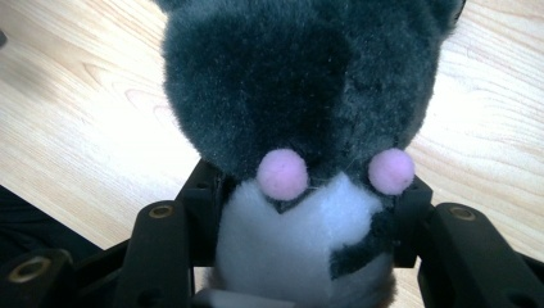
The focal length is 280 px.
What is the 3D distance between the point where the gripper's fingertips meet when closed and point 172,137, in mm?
167

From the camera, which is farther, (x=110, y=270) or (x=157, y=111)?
(x=157, y=111)

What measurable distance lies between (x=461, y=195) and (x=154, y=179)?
0.266 m

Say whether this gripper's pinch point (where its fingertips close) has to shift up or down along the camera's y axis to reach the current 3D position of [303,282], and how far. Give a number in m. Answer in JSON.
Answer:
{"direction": "down", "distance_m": 0.023}

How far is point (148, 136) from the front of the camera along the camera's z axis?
0.816ft

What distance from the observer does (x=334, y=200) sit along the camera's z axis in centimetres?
6.9

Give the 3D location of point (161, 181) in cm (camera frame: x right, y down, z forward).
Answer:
(-9.9, 2.4, 25.1)

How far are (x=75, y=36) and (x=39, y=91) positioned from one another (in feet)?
0.200

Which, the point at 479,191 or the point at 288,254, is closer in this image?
the point at 288,254

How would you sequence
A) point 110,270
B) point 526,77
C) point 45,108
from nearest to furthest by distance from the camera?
point 110,270
point 526,77
point 45,108

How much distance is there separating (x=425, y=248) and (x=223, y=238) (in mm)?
54

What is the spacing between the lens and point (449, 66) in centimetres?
22.7

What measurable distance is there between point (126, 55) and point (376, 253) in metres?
0.258

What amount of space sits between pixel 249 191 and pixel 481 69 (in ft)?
0.811

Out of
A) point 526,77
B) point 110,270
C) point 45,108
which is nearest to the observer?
point 110,270

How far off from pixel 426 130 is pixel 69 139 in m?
0.315

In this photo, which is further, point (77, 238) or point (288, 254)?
point (77, 238)

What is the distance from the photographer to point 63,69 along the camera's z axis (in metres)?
0.250

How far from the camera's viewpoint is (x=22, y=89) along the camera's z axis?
25.3 cm

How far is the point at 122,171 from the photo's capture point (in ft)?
0.829

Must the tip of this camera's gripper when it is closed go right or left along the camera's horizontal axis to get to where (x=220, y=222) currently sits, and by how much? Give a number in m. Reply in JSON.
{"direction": "left", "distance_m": 0.024}

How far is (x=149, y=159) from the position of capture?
25.0 cm

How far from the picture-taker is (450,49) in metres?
0.226

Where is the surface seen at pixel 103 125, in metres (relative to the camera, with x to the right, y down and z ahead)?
(-0.152, -0.027, 0.251)

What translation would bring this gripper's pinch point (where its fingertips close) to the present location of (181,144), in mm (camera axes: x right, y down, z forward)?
(-88, -17, 135)

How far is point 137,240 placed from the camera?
0.060 metres

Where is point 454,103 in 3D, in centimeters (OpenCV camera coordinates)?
(15.2, -4.3, 22.8)
